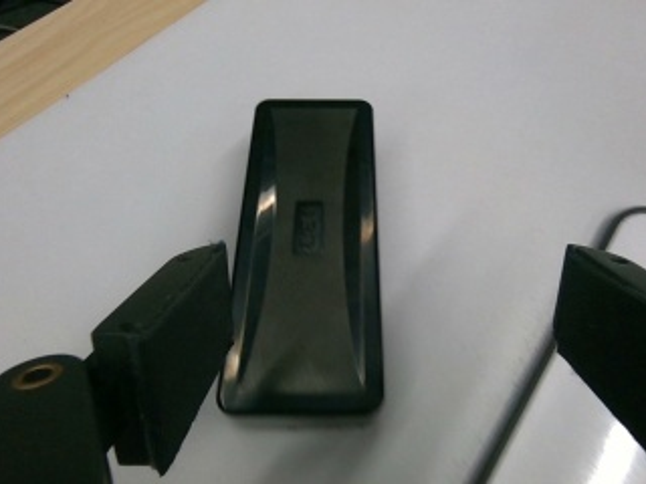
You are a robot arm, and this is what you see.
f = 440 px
1. Next: the point at [495, 83] or the point at [412, 412], which is closer to the camera? Answer in a sentence.
The point at [412, 412] is closest.
2. Distance of the point at [600, 438] from the lens? Tell me briefly.
Roughly 141 mm from the viewpoint.
3. Tell me: the point at [103, 93] or the point at [362, 295], which is nearer the camera? Answer in a sentence.
That would be the point at [362, 295].
4. what depth is the point at [443, 341] at
Tell me briefly.
Looks like 163 mm.
5. Please determine how far apart the point at [495, 83] and the point at [443, 341] are. Tell me briefly.
~146 mm
6. Using depth, how far is the point at [412, 412] from the point at [103, 93]? Tell me briefly.
213 mm
